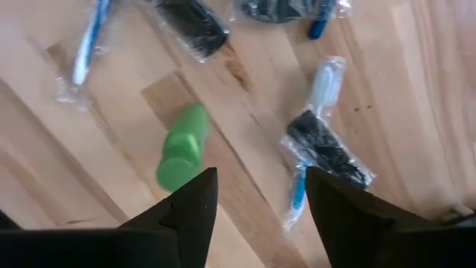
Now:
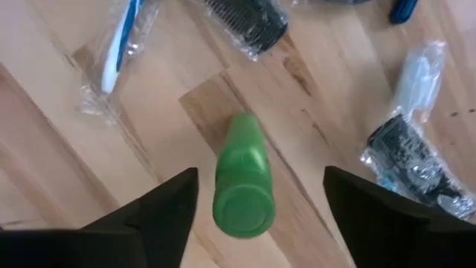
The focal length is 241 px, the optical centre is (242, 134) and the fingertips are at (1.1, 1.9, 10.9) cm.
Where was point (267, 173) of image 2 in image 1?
[198, 151]
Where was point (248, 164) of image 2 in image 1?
[184, 144]
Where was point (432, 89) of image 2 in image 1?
[333, 92]
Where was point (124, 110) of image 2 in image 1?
[94, 99]
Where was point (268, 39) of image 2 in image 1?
[211, 46]
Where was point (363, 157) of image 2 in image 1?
[283, 140]
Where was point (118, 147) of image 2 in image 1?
[89, 129]
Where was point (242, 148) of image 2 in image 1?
[182, 133]
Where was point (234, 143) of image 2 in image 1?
[177, 128]
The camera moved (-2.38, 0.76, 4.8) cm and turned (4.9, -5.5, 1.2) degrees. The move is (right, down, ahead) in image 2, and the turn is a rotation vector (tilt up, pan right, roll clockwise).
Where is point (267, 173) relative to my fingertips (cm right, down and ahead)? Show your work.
Match in image 1: (198, 151)
Lens distortion: small
With the camera's turn undone = (198, 151) rotated by (-4.9, 5.5, -1.2) degrees = (222, 172)
Shift in x = 222 - 267 = -45 px
Pixels from centre = 222 - 242 = -20 px
Depth = (focal length · move right - pixels from centre · move ahead) / shift = (241 · (-2.38) - (-20) · 4.8) / (-45) = (-573.58 - (-96)) / (-45) = -477.58 / (-45) = 10.6 cm
Right of the camera = (x - centre x) · depth / focal length = (267 - 242) · 10.6 / 241 = 1.1 cm
Down from the camera = (y - centre y) · depth / focal length = (173 - 134) · 10.6 / 241 = 1.7 cm
From the fingertips = (right, down, depth) - fingertips = (1.1, 1.7, 10.6) - (1.1, 1.9, 10.9) = (0.0, -0.2, -0.3) cm
Between the fingers? yes
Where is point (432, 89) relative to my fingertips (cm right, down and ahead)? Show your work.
Match in image 1: (333, 92)
Lens distortion: small
With the camera's turn undone = (333, 92) rotated by (-4.9, 5.5, -1.2) degrees = (359, 109)
Shift in x = 359 - 432 = -73 px
Pixels from centre = 359 - 242 = 117 px
Depth = (focal length · move right - pixels from centre · move ahead) / shift = (241 · (-2.38) - 117 · 4.8) / (-73) = (-573.58 - 561.6) / (-73) = -1135.18 / (-73) = 15.6 cm
Right of the camera = (x - centre x) · depth / focal length = (432 - 242) · 15.6 / 241 = 12.3 cm
Down from the camera = (y - centre y) · depth / focal length = (89 - 134) · 15.6 / 241 = -2.9 cm
From the fingertips = (right, down, depth) - fingertips = (12.3, -2.9, 15.6) - (1.1, 1.9, 10.9) = (11.2, -4.8, 4.7) cm
Between the fingers? no
